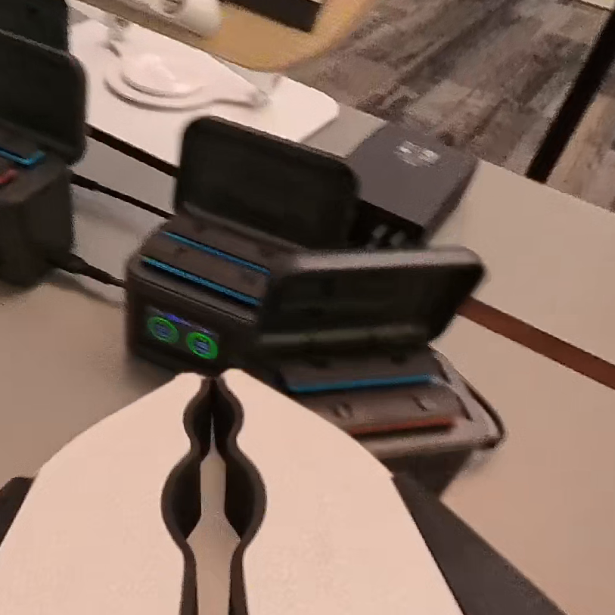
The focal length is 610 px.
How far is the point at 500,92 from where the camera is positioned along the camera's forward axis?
256.3 cm

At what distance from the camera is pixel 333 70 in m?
2.425

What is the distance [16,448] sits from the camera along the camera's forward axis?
221 mm

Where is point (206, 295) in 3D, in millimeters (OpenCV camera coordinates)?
(-41, -3, 238)

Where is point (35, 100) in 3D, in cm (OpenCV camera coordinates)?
(-13.1, -9.4, 29.3)

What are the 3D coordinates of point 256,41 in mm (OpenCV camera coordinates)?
(-28, -116, 305)

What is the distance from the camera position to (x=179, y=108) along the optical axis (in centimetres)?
44.6

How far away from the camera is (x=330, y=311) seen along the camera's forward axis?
0.743 ft

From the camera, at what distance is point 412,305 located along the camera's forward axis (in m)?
0.236

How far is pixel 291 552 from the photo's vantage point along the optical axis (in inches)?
3.07

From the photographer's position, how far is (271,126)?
459mm

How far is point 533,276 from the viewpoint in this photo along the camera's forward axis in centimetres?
38.9
